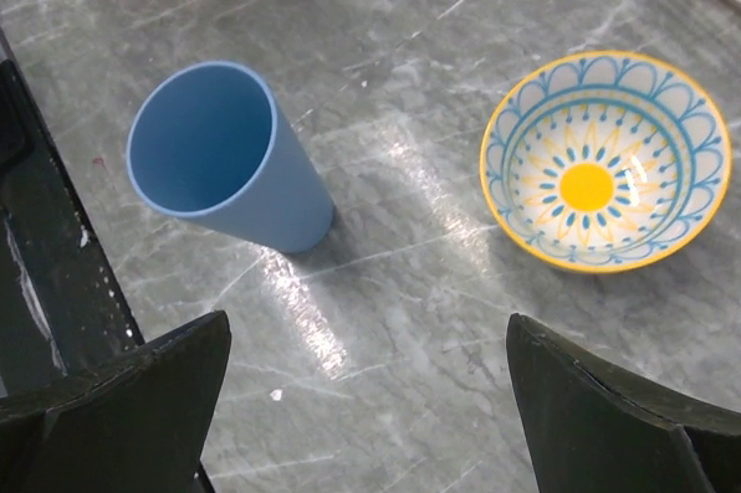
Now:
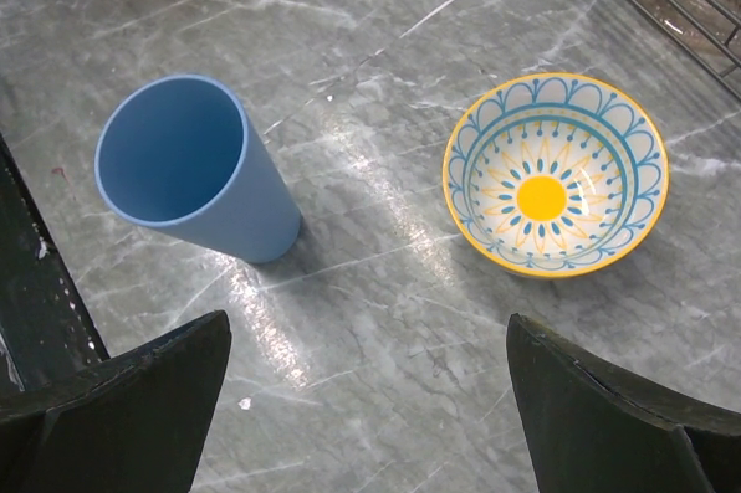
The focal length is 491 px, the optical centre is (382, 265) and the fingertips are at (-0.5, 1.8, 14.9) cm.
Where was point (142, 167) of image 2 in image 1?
[173, 156]
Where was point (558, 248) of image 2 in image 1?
[604, 241]
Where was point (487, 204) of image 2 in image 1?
[528, 193]
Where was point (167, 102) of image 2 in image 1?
[197, 90]
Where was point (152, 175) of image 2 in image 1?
[183, 165]
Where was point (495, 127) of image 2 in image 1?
[537, 111]
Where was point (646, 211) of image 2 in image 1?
[704, 201]
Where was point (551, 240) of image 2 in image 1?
[596, 232]
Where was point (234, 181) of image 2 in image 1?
[262, 171]
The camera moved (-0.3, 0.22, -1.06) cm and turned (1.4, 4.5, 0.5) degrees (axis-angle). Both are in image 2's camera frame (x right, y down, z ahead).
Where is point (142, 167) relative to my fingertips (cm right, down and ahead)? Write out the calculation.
In image 1: (173, 156)
Lens distortion: small, but the point shifts too little to triangulate reliably
Depth ~ 28.7 cm
Right of the camera ~ -14.2 cm
Down from the camera ~ -5.8 cm
From the fingertips = (right, down, depth) - fingertips = (-14.2, -5.8, 28.7) - (-0.5, 1.8, 14.9) = (-13.7, -7.6, 13.8) cm
Between the fingers? no
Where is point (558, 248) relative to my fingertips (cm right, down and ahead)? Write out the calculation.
In image 1: (604, 241)
Lens distortion: small
With the camera's turn undone = (604, 241) rotated by (-1.4, -4.5, -0.5) degrees = (559, 252)
Disparity in y = 252 - 248 = 4 px, too small to triangulate
Depth ~ 30.1 cm
Right of the camera = (x - centre x) * depth / focal length = (558 - 382) * 30.1 / 491 = 10.8 cm
Down from the camera = (y - centre y) * depth / focal length = (248 - 265) * 30.1 / 491 = -1.0 cm
From the fingertips = (right, down, depth) - fingertips = (10.8, -1.0, 30.1) - (-0.5, 1.8, 14.9) = (11.3, -2.8, 15.2) cm
Between the fingers? no
